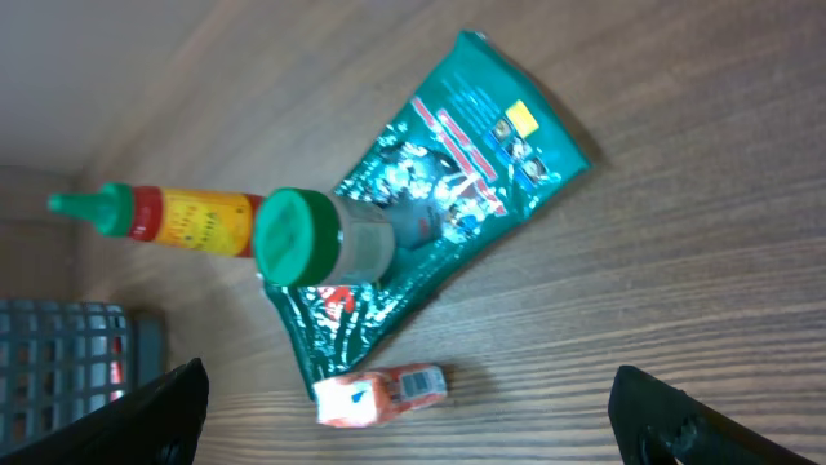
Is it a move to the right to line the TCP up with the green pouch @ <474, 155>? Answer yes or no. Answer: Yes
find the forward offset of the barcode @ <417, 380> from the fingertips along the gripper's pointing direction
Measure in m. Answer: Roughly 0.134 metres ahead of the tips.
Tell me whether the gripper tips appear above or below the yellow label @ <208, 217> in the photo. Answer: The gripper tips appear below the yellow label @ <208, 217> in the photo.
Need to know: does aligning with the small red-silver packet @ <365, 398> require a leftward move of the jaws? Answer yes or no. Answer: Yes
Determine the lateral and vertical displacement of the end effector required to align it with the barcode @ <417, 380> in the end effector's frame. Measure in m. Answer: Aligning the claw with the barcode @ <417, 380> in the tool frame takes 0.005 metres to the right and 0.128 metres down.
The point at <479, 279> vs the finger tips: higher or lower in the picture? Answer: The point at <479, 279> is higher in the picture.
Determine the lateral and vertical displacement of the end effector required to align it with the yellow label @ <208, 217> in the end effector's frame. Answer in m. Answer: Move 0.167 metres to the left and 0.061 metres down.
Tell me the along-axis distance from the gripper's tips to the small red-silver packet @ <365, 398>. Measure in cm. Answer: 11.0 centimetres ahead.
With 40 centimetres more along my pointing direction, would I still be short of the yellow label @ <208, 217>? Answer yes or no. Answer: No
